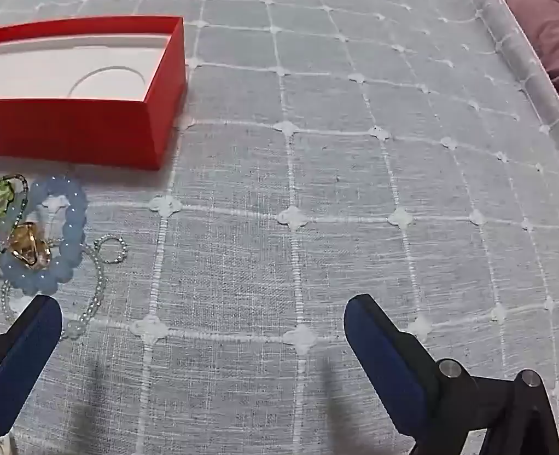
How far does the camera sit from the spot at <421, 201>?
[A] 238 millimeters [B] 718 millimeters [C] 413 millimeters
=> A
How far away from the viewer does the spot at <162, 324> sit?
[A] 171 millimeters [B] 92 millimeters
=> A
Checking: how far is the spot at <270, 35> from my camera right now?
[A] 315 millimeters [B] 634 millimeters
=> A
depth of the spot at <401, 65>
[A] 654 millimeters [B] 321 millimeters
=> B
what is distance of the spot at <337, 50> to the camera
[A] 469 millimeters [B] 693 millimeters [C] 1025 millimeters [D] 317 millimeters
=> D
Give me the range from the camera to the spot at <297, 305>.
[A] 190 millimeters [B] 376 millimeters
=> A
